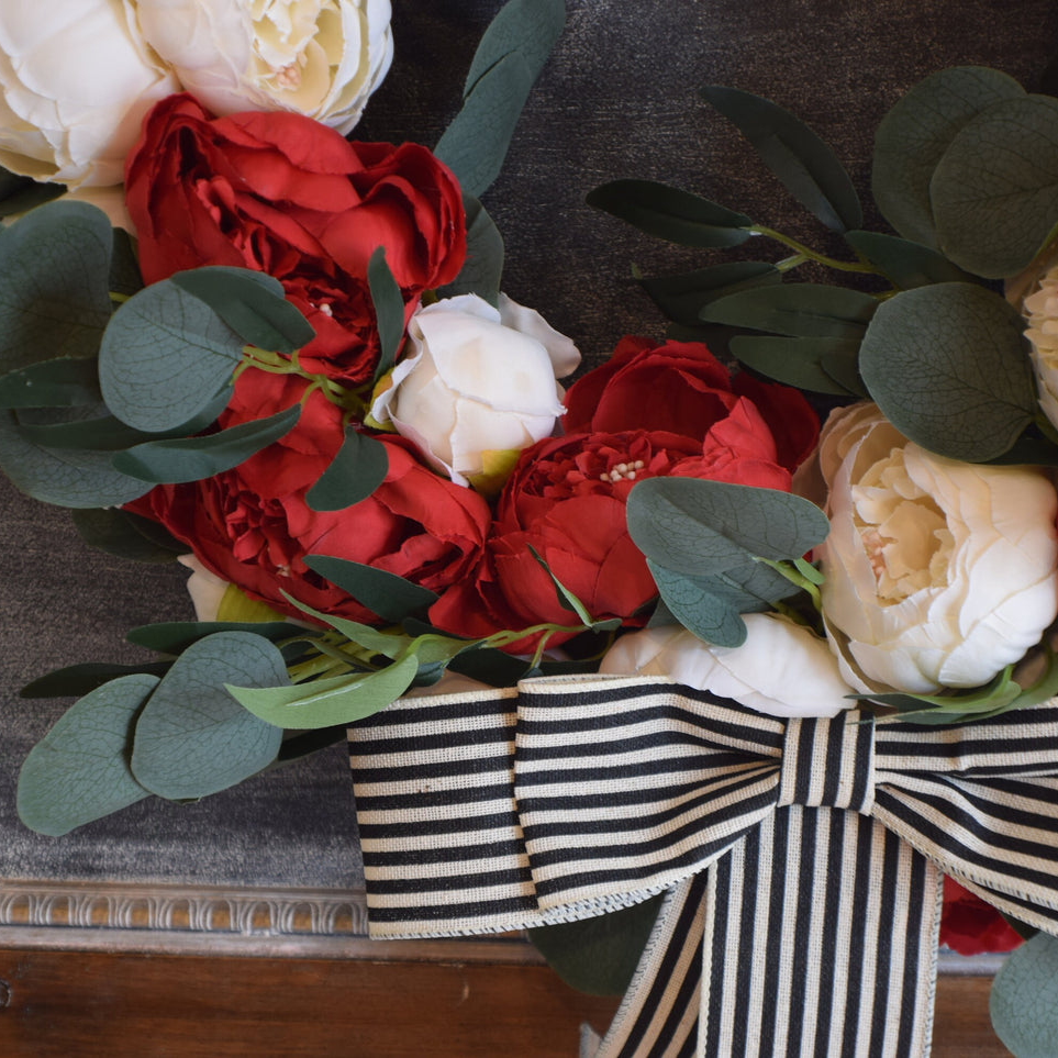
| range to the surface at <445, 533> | 49.4 cm |
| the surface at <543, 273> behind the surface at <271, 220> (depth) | 13.1 cm |
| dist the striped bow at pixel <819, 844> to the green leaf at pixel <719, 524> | 15.0 cm |
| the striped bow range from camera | 53.4 cm |
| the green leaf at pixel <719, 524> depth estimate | 45.5 cm |
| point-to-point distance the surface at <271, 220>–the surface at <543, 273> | 15.7 cm |
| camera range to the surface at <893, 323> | 46.7 cm |
